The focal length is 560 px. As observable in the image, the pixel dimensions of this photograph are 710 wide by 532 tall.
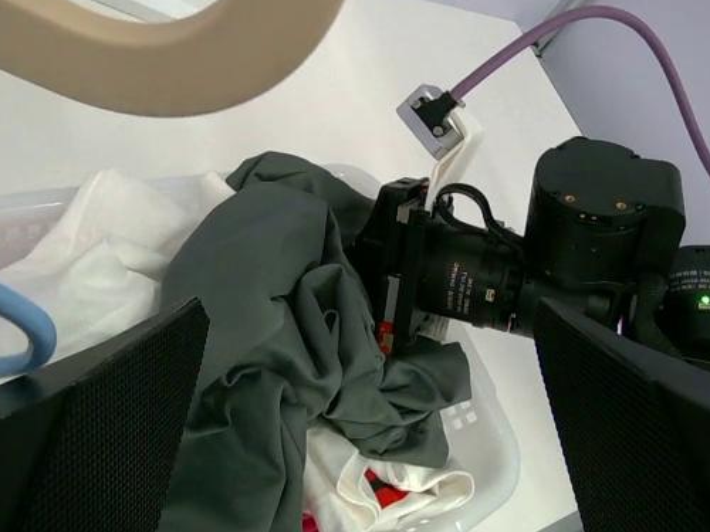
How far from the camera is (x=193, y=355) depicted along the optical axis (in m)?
0.145

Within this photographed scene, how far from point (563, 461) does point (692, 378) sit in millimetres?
479

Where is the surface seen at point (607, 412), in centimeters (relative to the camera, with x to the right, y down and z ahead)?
(4.8, 2.8, 10.5)

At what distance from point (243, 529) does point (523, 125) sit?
26.64 inches

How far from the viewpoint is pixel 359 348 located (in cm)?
30.2

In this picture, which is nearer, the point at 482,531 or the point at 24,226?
the point at 24,226

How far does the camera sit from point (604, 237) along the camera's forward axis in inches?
9.65

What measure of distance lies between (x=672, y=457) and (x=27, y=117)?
1.644 ft

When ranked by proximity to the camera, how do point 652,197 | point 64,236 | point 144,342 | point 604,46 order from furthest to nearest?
point 604,46 → point 64,236 → point 652,197 → point 144,342

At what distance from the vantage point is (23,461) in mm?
76

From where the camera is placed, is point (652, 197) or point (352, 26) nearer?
point (652, 197)

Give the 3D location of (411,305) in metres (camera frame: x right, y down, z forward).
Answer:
(0.032, 0.023, 0.317)

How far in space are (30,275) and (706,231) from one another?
0.842 meters

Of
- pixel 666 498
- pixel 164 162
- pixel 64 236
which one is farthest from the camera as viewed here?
pixel 164 162

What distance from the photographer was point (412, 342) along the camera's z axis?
0.342 m

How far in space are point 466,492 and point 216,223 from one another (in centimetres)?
21.5

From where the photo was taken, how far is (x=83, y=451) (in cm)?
9.1

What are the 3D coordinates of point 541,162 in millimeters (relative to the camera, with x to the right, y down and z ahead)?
(89, -50, 259)

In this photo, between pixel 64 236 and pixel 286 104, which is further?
pixel 286 104

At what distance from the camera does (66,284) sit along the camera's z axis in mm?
231

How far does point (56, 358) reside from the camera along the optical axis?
0.711 ft

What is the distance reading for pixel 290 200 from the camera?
12.05 inches

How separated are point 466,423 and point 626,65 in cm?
74.0
